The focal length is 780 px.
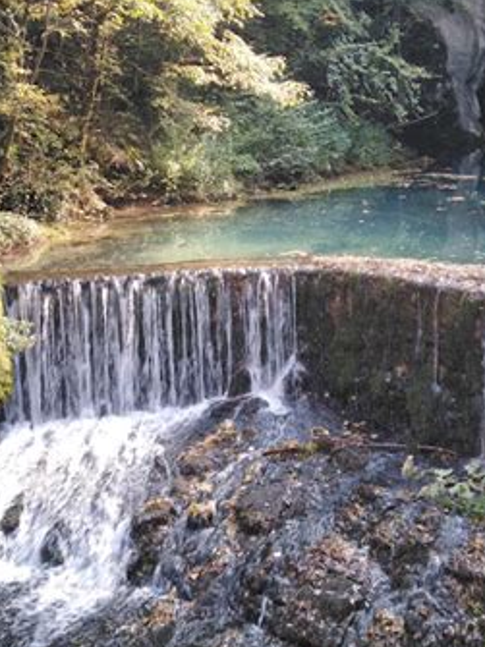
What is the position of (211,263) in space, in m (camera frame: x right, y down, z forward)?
(-0.36, -0.69, 8.92)

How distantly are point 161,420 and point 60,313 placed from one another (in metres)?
1.53

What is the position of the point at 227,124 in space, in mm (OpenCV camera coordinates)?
(-282, -3625, 13961)

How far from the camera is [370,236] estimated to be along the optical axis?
11384mm

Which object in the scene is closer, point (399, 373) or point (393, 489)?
point (393, 489)

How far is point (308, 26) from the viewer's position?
16.4 m

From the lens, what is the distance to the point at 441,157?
2013 centimetres

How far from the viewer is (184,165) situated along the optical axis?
13.8 meters

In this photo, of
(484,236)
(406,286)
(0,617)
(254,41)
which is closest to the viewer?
(0,617)

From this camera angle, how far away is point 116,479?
6.92m

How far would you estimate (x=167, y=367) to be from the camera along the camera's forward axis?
820 cm

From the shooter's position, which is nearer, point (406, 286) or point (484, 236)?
point (406, 286)

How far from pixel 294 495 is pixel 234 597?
1025mm

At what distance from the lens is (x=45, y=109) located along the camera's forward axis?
11.5 metres

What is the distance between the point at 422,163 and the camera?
63.2 ft

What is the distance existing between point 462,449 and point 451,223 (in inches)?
240

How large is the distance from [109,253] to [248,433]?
12.2ft

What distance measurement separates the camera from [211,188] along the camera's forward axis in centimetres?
1402

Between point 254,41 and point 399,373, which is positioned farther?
point 254,41

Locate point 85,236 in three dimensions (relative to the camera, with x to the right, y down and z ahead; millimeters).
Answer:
(-2282, -1270, 11198)

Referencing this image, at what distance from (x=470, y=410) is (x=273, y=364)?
2.12 meters

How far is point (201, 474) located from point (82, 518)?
3.49 feet

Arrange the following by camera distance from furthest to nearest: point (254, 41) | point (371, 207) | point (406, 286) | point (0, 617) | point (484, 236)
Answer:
point (254, 41), point (371, 207), point (484, 236), point (406, 286), point (0, 617)
